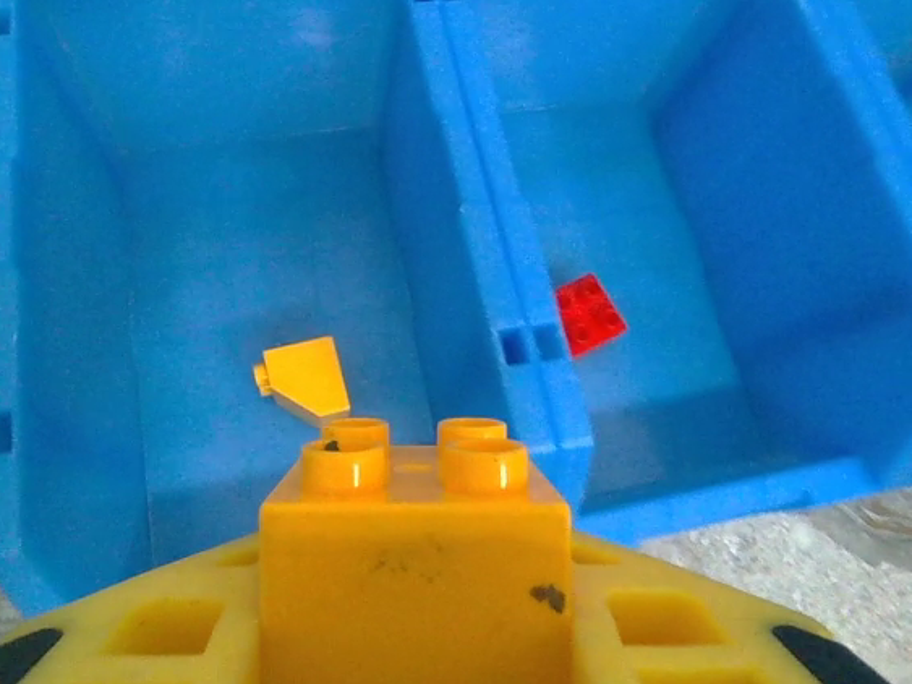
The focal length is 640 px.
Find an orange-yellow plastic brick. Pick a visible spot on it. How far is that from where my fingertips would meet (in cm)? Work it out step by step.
Where the fingertips would meet: at (410, 564), depth ≈ 9.3 cm
Orange-yellow plastic brick: at (417, 560), depth ≈ 6.1 cm
Forward = object depth - fingertip depth = 6.1 - 9.3 = -3.2 cm
Right of the fingertips ≈ 0.0 cm
Down from the fingertips ≈ -1.2 cm
Distance = √(forward² + right² + down²) = √((-3.2)² + 0.0² + (-1.2)²) = 3.4 cm
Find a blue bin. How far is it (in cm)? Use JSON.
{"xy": [266, 141], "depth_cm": 32.1}
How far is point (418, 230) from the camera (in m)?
0.263
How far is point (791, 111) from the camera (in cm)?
25.3
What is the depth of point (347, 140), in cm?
32.6
